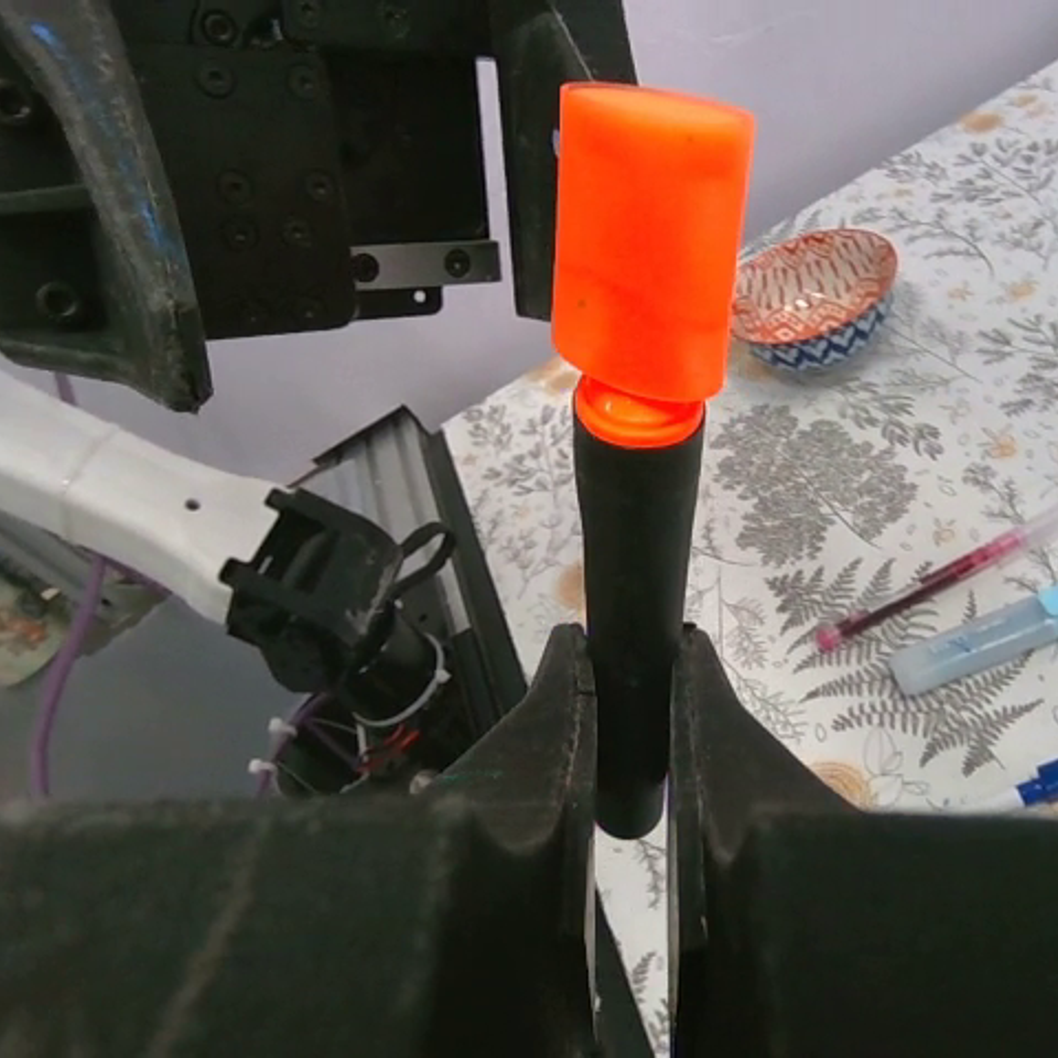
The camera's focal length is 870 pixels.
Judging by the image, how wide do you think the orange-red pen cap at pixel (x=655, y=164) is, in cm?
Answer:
roughly 1.9 cm
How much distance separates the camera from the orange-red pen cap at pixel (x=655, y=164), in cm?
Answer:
roughly 8.4 cm
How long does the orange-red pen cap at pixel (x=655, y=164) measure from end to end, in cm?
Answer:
roughly 3.0 cm
